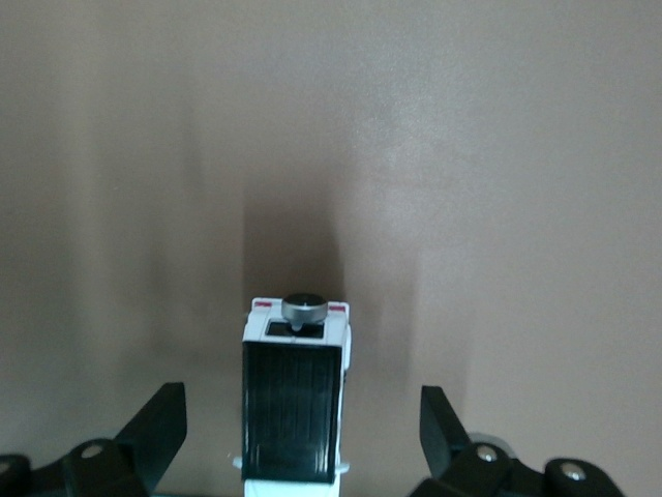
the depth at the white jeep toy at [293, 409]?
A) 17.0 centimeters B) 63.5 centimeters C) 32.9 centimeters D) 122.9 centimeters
A
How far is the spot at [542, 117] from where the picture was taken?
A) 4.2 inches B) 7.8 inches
B
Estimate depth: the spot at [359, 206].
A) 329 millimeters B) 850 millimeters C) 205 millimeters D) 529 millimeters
C
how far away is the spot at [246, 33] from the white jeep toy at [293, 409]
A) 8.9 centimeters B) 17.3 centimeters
B
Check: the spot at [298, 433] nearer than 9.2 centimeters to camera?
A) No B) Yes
A
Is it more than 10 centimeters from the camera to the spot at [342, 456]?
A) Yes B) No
A
